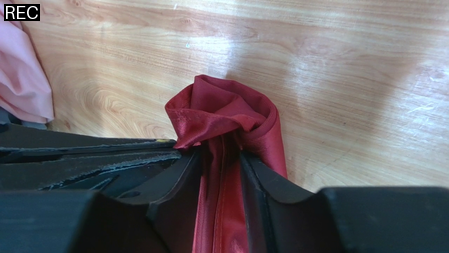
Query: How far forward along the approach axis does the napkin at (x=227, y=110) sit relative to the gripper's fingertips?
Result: 0.6 cm.
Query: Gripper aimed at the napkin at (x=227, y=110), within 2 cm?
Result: No.
